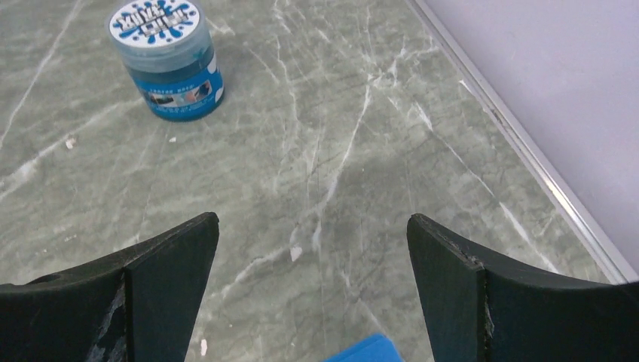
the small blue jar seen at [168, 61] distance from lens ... 9 in.
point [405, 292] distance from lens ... 8 in.
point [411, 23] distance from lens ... 14 in.
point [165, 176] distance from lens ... 9 in.
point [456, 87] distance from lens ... 12 in.
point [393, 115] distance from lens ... 11 in.
